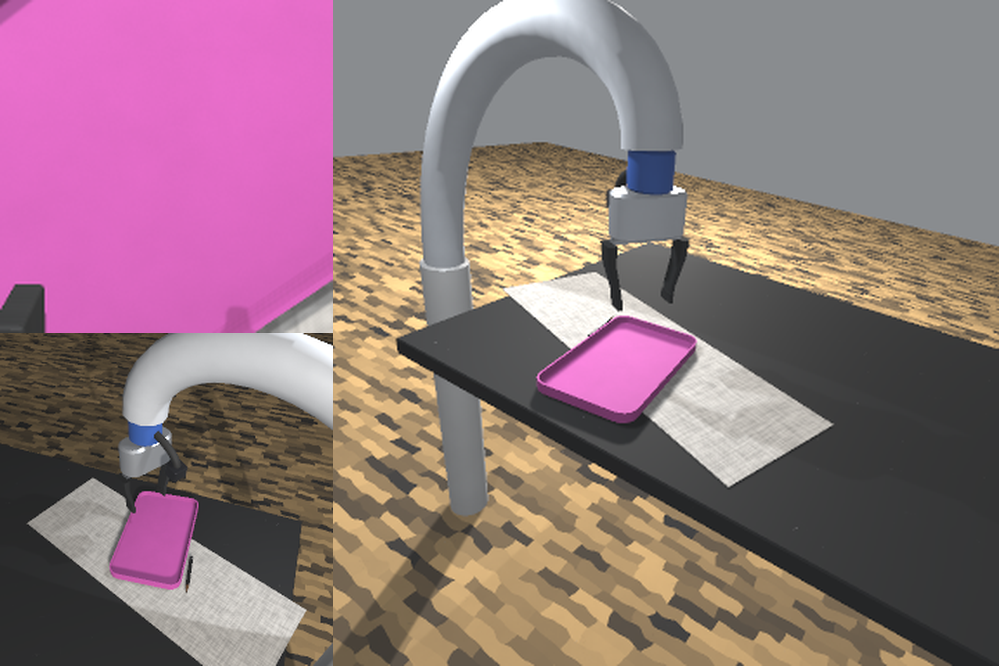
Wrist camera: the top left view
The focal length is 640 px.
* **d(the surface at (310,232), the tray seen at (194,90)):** 0.067 m
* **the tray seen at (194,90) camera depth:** 0.220 m
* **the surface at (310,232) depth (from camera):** 0.235 m
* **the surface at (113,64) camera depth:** 0.217 m
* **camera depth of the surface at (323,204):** 0.232 m
